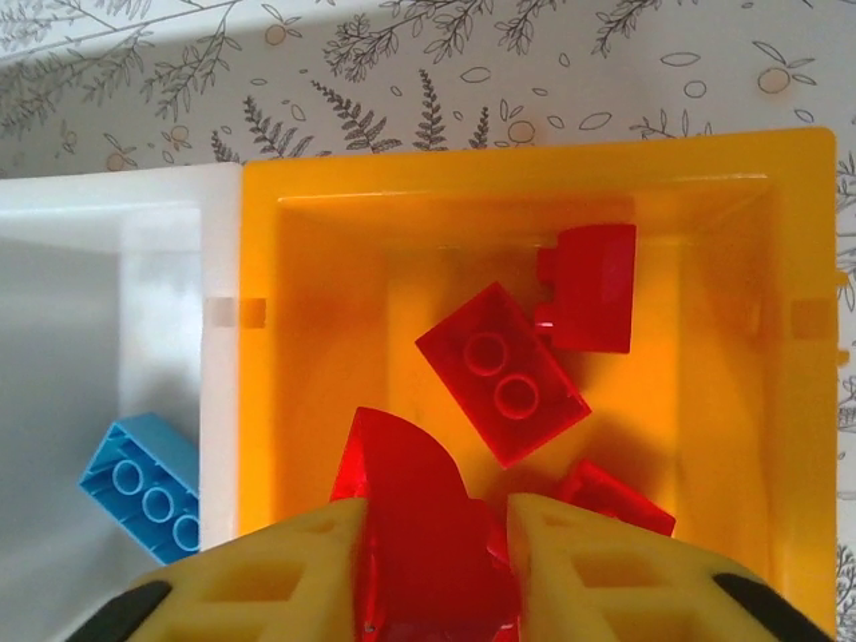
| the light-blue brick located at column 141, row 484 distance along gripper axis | 0.078 meters |
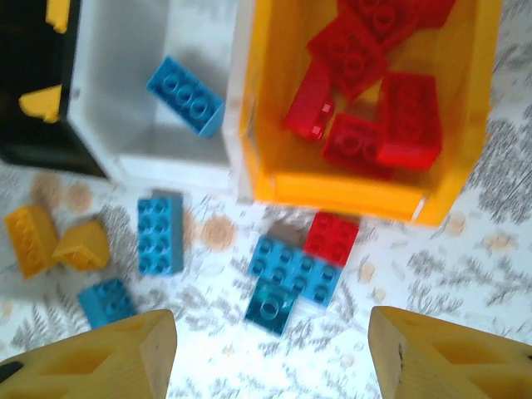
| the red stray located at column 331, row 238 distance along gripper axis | 0.123 meters |
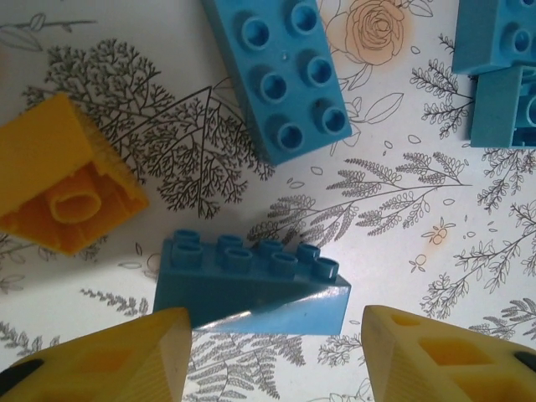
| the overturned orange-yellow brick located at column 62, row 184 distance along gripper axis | 0.014 meters |
